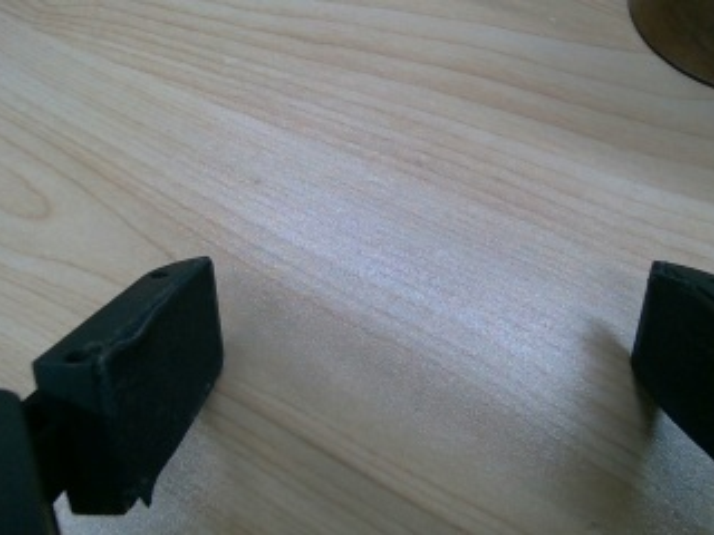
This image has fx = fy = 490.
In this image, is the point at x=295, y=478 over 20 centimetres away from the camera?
No

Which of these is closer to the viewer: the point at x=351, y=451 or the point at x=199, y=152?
From the camera's viewpoint, the closer of the point at x=351, y=451 and the point at x=199, y=152 is the point at x=351, y=451.

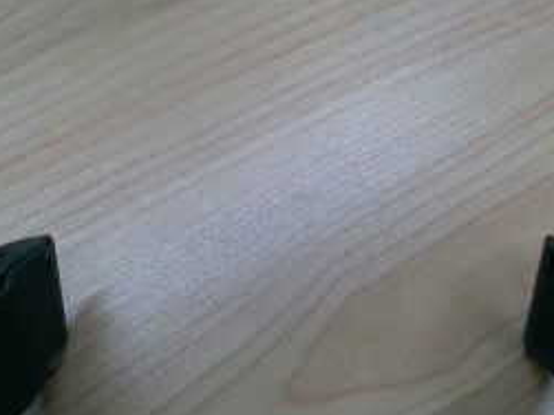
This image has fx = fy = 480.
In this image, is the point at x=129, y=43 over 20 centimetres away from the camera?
No

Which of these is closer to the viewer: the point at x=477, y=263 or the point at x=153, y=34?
From the camera's viewpoint, the closer of the point at x=477, y=263 and the point at x=153, y=34 is the point at x=477, y=263.

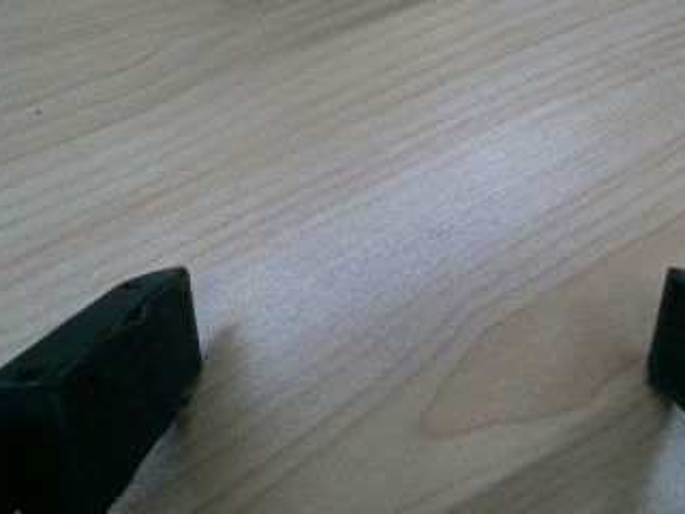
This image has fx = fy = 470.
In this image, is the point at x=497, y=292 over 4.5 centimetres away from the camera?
Yes

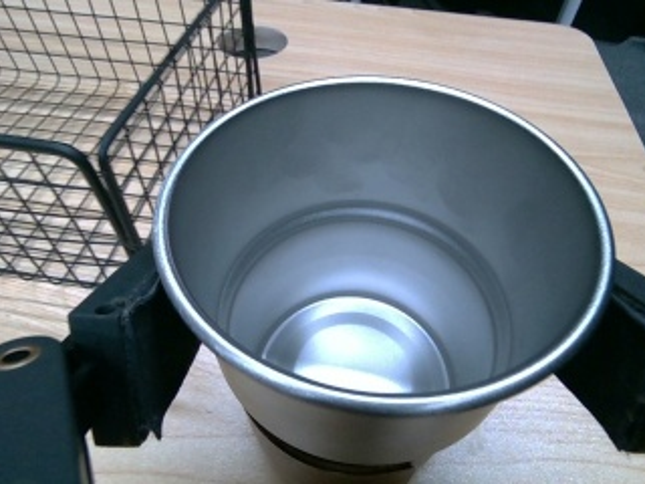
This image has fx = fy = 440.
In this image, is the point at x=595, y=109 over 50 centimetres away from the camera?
No

